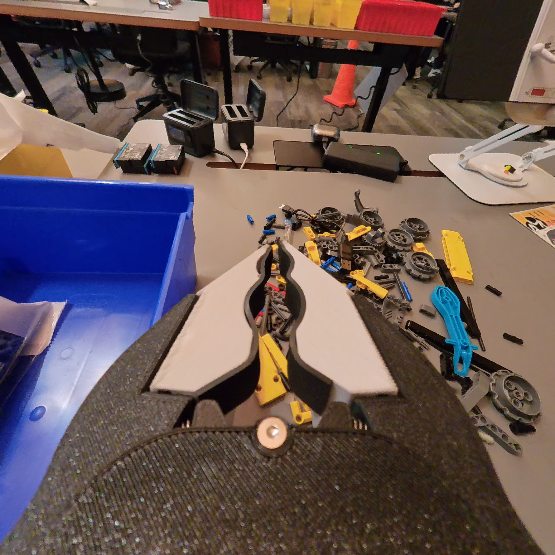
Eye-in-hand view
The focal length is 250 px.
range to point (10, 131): 29.5 cm
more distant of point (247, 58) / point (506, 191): point (247, 58)
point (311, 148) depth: 48.6 cm
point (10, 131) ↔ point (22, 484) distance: 36.9 cm
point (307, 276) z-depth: 10.7 cm
